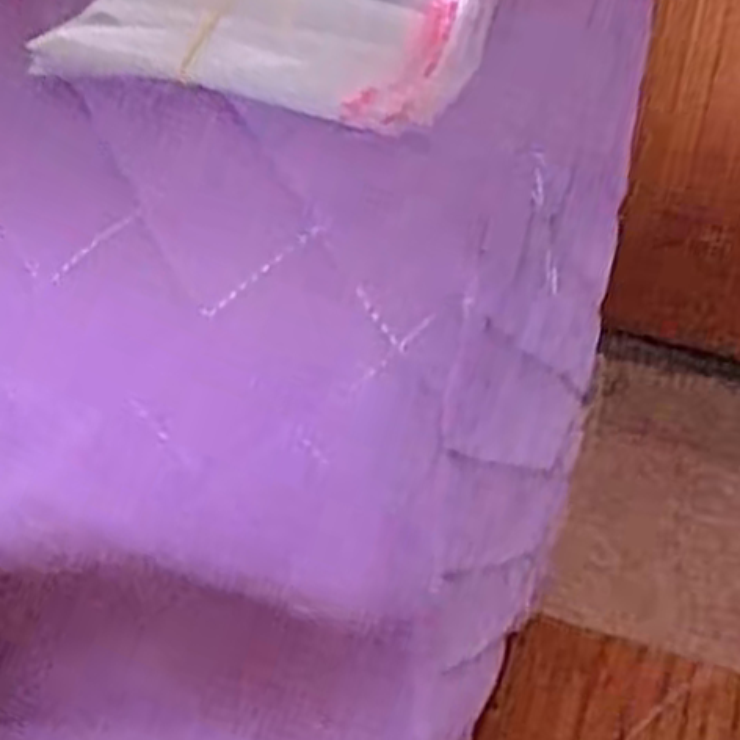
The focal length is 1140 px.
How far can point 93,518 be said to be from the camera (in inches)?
11.38

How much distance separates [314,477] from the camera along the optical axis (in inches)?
10.10

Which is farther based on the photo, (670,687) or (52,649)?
(670,687)

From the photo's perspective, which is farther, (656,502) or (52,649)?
(656,502)

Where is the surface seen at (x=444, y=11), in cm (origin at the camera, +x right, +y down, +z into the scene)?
(1.7, -8.4, 27.1)

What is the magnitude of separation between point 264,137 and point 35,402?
8.8 centimetres

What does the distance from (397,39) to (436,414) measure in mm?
88

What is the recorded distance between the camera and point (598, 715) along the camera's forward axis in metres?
0.422

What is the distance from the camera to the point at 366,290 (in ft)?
0.781

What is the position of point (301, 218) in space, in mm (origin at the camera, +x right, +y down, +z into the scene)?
(-15, -33, 247)

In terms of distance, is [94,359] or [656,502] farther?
[656,502]

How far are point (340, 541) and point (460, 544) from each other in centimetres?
4.8

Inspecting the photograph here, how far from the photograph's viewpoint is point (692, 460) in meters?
1.248

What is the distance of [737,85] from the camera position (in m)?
1.222

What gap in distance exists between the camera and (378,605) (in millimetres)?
279

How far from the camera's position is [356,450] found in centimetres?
25.1

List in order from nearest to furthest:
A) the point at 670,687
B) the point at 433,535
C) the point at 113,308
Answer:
the point at 113,308
the point at 433,535
the point at 670,687

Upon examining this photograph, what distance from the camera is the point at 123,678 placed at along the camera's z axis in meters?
0.318

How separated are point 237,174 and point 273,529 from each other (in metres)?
0.082

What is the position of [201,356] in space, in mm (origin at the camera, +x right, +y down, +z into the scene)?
(-38, -3, 252)

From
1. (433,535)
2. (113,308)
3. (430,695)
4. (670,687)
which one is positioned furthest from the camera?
(670,687)

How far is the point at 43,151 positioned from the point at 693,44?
0.944m

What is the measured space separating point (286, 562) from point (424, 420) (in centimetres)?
5.0
